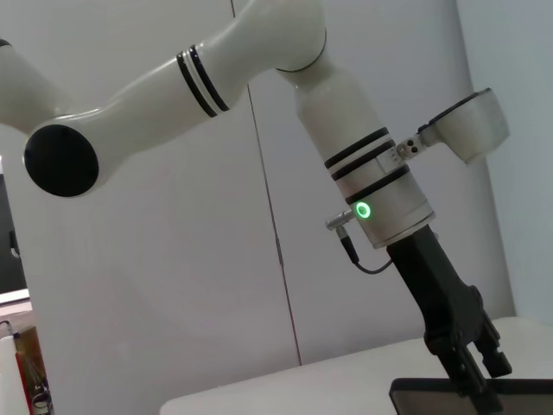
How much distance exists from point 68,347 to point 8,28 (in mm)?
470

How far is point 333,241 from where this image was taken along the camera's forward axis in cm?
84.9

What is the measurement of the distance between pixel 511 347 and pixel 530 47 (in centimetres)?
42.1

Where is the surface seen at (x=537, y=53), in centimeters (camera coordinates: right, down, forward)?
(33.9, -20.7, 70.3)

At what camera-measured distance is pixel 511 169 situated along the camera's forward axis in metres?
0.81

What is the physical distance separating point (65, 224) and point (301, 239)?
357mm

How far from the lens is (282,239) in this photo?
32.83 inches

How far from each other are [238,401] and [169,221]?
0.28 metres

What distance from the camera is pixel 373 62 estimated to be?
831mm

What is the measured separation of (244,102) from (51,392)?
52.3cm

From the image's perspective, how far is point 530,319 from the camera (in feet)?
2.80

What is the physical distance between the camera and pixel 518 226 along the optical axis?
2.700 feet

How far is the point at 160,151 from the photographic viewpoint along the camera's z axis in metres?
0.79

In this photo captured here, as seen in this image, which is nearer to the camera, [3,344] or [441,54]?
[441,54]

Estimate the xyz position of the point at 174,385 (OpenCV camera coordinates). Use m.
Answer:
(-0.167, 0.274, 0.818)

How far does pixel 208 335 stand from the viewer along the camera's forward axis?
0.82 m

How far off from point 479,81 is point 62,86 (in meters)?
0.63

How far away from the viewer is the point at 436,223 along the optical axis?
34.52 inches

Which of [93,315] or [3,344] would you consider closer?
[93,315]

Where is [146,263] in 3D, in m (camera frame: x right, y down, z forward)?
(-0.207, 0.083, 0.801)

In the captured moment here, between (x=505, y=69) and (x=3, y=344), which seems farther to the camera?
(x=3, y=344)
